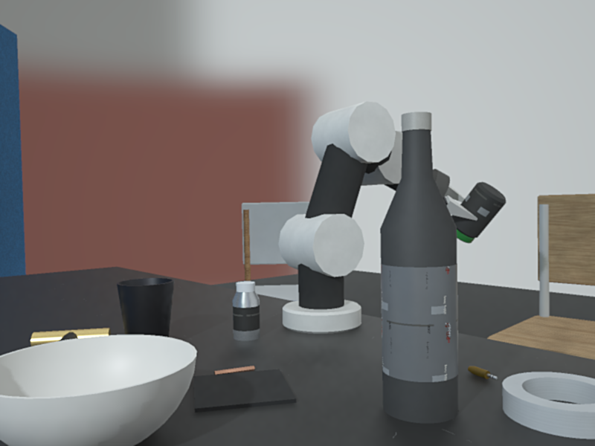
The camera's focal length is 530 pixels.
Query: Say whether point x=536, y=343 is located less than 200 centimetres from the camera that shot this.
Result: yep
Query: camera distance: the bottle at x=419, y=288 less than the cup at x=146, y=305?
Result: yep
Query: What's the depth of point x=317, y=268 in this frame? A rough figure will do.
Result: approximately 87 centimetres
Query: From the cup at x=146, y=305, how far is point x=536, y=343? A rough figure will do.
Result: approximately 105 centimetres
Query: Given the jar at x=481, y=209 and point x=240, y=314, return the one farther from the camera.
Result: the jar at x=481, y=209
Query: camera to point x=320, y=178 distance pls
A rough figure will do.
Result: approximately 93 centimetres
Query: For point x=338, y=360 and point x=364, y=140, whose distance to the camera is larger?
Result: point x=364, y=140
